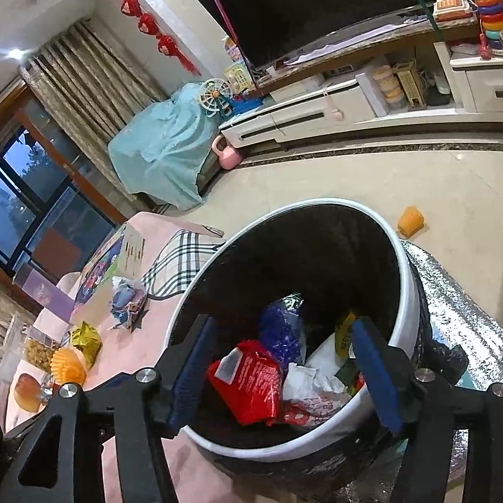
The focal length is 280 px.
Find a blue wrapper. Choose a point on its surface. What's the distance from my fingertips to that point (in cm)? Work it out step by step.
Where the fingertips would meet: at (283, 325), depth ≈ 12.9 cm
Blue wrapper: at (280, 322), depth ≈ 27.0 cm
Forward = object depth - fingertip depth = 27.0 - 12.9 = 14.1 cm
Right of the fingertips ≈ -0.1 cm
Down from the fingertips ≈ 3.7 cm
Distance = sqrt(forward^2 + right^2 + down^2) = sqrt(14.1^2 + (-0.1)^2 + 3.7^2) = 14.6 cm
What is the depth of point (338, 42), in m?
1.005
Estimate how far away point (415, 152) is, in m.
0.989
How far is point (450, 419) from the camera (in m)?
0.054
